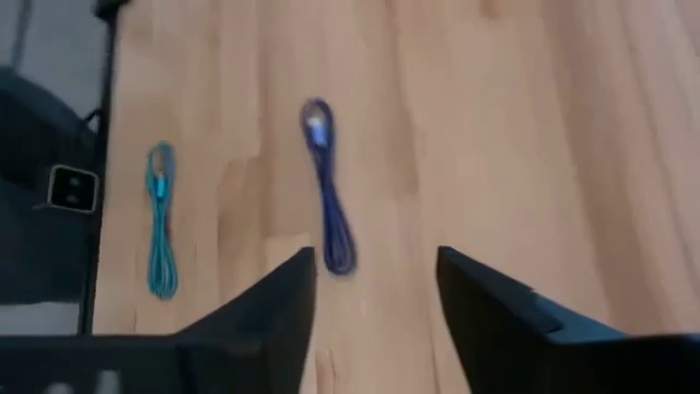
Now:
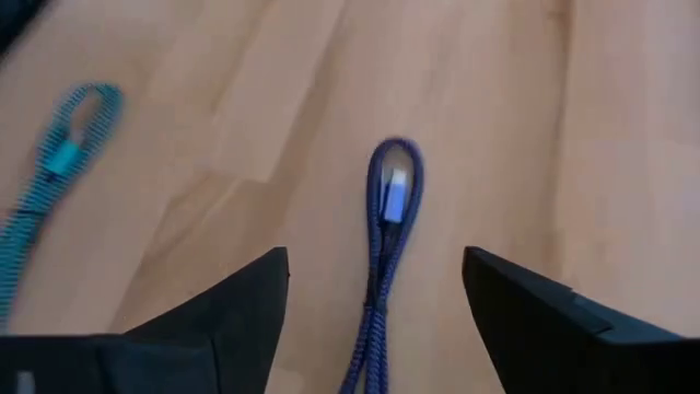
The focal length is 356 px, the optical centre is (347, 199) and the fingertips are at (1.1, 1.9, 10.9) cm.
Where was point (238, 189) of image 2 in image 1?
[247, 167]
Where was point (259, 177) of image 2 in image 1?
[255, 153]
